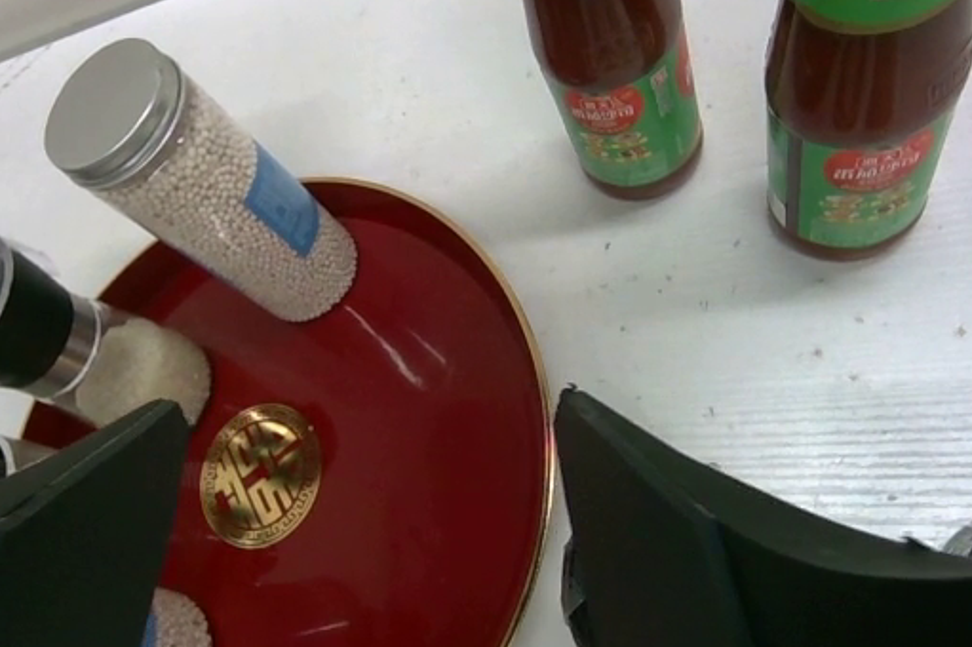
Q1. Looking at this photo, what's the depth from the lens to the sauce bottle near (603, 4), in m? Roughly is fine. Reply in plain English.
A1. Depth: 0.23 metres.

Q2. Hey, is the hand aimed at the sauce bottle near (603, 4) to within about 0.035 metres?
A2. no

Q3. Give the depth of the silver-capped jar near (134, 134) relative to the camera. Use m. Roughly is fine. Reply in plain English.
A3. 0.26 metres or so.

